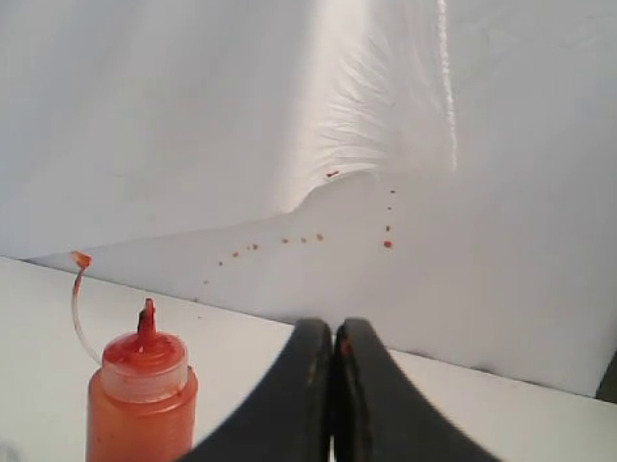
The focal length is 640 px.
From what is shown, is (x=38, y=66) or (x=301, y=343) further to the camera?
(x=38, y=66)

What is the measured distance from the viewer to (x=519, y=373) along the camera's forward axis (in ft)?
2.657

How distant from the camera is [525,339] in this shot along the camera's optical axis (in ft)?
2.598

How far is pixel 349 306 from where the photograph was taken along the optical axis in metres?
0.829

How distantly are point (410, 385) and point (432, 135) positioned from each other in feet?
2.162

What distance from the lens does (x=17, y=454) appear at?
1.872 feet

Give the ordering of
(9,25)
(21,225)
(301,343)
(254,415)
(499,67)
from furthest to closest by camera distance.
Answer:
(21,225) → (9,25) → (499,67) → (301,343) → (254,415)

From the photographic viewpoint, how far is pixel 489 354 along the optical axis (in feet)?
2.656

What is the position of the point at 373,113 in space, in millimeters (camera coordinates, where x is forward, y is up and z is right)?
(719, 132, 73)

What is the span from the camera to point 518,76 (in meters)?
0.684

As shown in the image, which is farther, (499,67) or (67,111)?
(67,111)

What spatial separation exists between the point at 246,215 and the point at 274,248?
60 millimetres

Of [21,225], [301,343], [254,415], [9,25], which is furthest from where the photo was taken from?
[21,225]

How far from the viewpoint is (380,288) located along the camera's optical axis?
0.810 m

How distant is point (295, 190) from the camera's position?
2.495 feet

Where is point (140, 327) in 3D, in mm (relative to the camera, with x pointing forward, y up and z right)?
(433, -64, -111)

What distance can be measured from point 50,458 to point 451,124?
1.693 feet

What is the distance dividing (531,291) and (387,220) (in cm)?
19.0

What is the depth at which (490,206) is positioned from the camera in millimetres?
742

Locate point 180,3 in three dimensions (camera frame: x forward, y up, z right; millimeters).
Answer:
(710, 250, -141)

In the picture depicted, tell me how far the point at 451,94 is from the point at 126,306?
478mm

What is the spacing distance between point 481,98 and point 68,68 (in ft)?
1.581

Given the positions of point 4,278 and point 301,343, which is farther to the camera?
point 4,278
